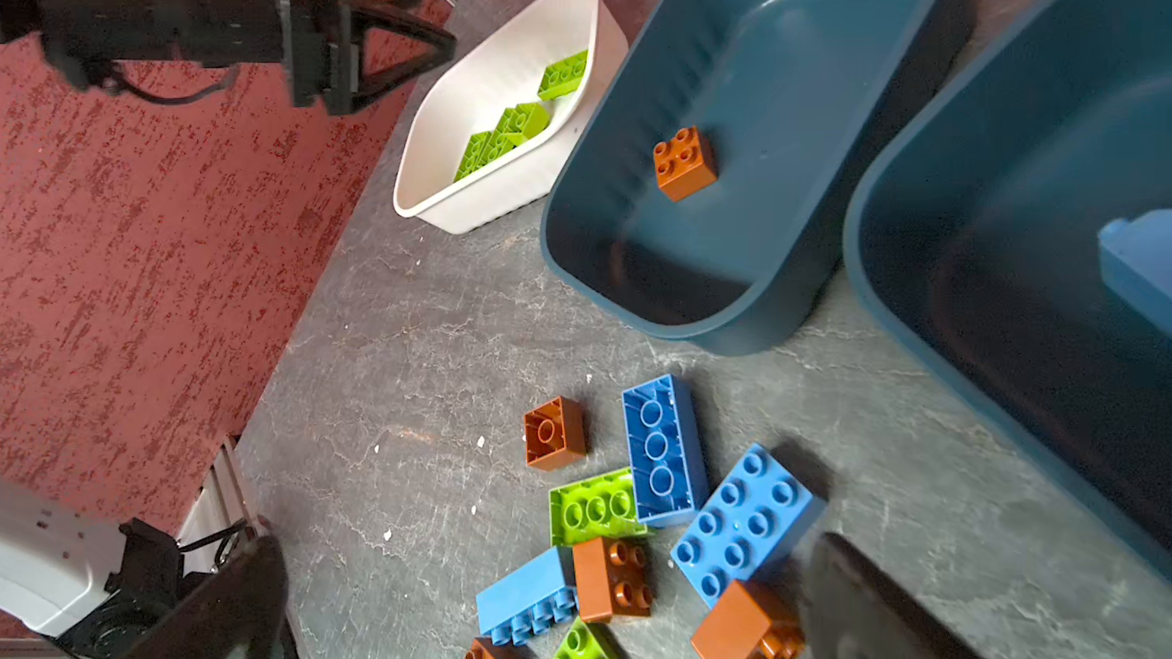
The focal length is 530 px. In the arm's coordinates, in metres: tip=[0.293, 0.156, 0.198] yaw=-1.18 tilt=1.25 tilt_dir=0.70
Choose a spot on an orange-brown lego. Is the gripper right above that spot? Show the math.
Orange-brown lego: pixel (749, 634)
Where the gripper would land: (857, 640)
Offset right in the picture ≈ -0.029 m
Offset up in the picture ≈ 0.002 m
Picture right, in the arm's axes = (cos(yaw), sin(yaw)) = (cos(-1.18), sin(-1.18)) = (0.381, -0.925)
Picture up, in the arm's axes = (-sin(yaw), cos(yaw)) = (0.925, 0.381)
Move = offset right · picture right + offset up · picture up = -0.029 · (0.381, -0.925) + 0.002 · (0.925, 0.381) = (-0.009, 0.028) m
New position = tip + move = (0.293, 0.156) + (-0.009, 0.028) = (0.284, 0.184) m
Length of the move = √((-0.009)² + 0.028²) = 0.029 m
Lined up (within 0.02 m)? 0.029 ≥ 0.02, so no
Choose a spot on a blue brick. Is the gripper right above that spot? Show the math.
Blue brick: pixel (760, 512)
Where the gripper would land: (857, 640)
Offset right in the picture ≈ -0.016 m
Offset up in the picture ≈ 0.042 m
Picture right, in the arm's axes = (cos(yaw), sin(yaw)) = (cos(-1.18), sin(-1.18)) = (0.381, -0.925)
Picture up, in the arm's axes = (-sin(yaw), cos(yaw)) = (0.925, 0.381)
Move = offset right · picture right + offset up · picture up = -0.016 · (0.381, -0.925) + 0.042 · (0.925, 0.381) = (0.033, 0.031) m
New position = tip + move = (0.293, 0.156) + (0.033, 0.031) = (0.326, 0.187) m
Length of the move = √(0.033² + 0.031²) = 0.045 m
Lined up (within 0.02 m)? 0.045 ≥ 0.02, so no
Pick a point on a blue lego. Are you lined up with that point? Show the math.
Blue lego: pixel (659, 407)
Where the gripper would land: (857, 640)
Offset right in the picture ≈ -0.055 m
Offset up in the picture ≈ 0.098 m
Picture right, in the arm's axes = (cos(yaw), sin(yaw)) = (cos(-1.18), sin(-1.18)) = (0.381, -0.925)
Picture up, in the arm's axes = (-sin(yaw), cos(yaw)) = (0.925, 0.381)
Move = offset right · picture right + offset up · picture up = -0.055 · (0.381, -0.925) + 0.098 · (0.925, 0.381) = (0.070, 0.088) m
New position = tip + move = (0.293, 0.156) + (0.070, 0.088) = (0.363, 0.244) m
Length of the move = √(0.070² + 0.088²) = 0.112 m
Lined up (within 0.02 m)? 0.112 ≥ 0.02, so no
